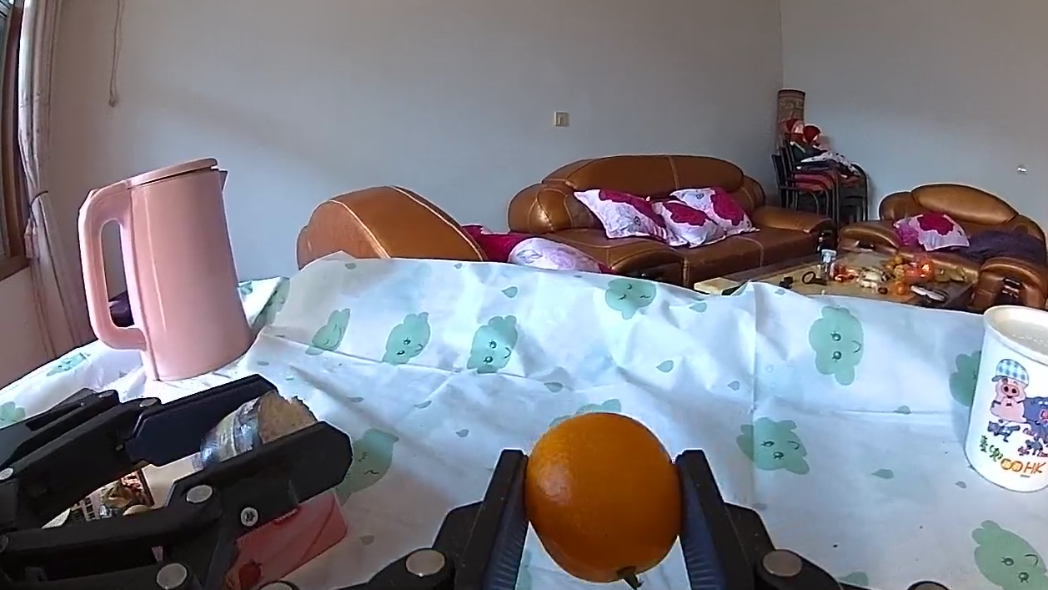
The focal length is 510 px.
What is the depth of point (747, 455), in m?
0.296
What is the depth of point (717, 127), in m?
3.758
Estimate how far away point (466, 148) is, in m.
2.583
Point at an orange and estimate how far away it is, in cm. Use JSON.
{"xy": [603, 482], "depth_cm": 10.2}
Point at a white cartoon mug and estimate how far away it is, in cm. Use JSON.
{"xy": [1020, 381], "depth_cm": 21.9}
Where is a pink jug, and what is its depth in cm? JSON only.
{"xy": [191, 328], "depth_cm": 39.8}
